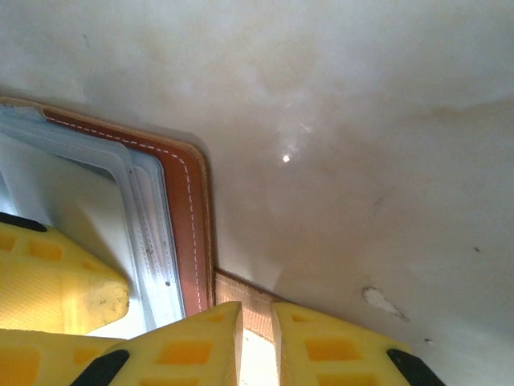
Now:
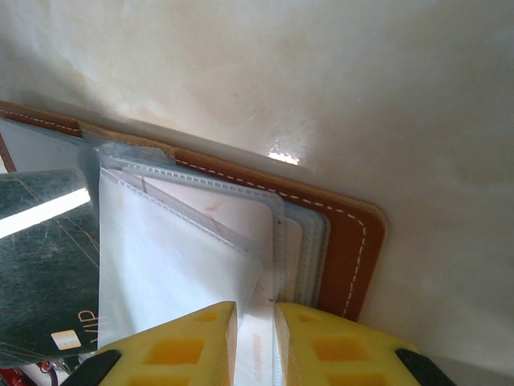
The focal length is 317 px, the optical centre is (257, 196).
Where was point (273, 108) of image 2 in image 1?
[115, 46]
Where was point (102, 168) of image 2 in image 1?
out of view
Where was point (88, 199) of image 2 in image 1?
out of view
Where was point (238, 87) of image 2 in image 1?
[84, 29]
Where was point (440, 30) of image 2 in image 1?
out of view
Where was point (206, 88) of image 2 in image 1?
[62, 34]
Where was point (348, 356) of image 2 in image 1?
on the gripper
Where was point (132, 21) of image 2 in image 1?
out of view
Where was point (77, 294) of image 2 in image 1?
out of view
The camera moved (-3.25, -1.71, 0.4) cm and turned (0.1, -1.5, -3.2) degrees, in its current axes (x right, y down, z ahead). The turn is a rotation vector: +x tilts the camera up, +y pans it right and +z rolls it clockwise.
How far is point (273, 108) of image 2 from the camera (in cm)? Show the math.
In image 1: (115, 46)
Lens distortion: small
Without the rotation = (115, 46) rotated by (-0.1, 1.5, 3.2) degrees = (133, 41)
Disparity in x = 133 - 273 = -140 px
Pixels from centre = 133 - 257 = -124 px
Depth = (focal length × move right - pixels from centre × move ahead) / disparity = (317 × (-3.25) - (-124) × 0.4) / (-140) = (-1030.25 - (-49.6)) / (-140) = -980.65 / (-140) = 7.0 cm
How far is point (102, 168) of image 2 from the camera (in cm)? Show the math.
In image 1: out of view, so can't triangulate
Estimated depth ≈ 9.6 cm
